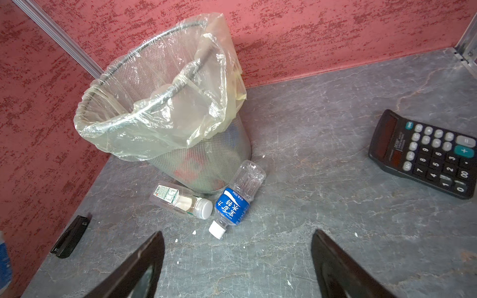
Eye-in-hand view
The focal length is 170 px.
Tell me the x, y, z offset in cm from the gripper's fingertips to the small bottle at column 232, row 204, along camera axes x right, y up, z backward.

(-0.5, -6.0, -23.9)

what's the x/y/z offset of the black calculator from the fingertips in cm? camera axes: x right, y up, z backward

(34.0, 3.6, -20.3)

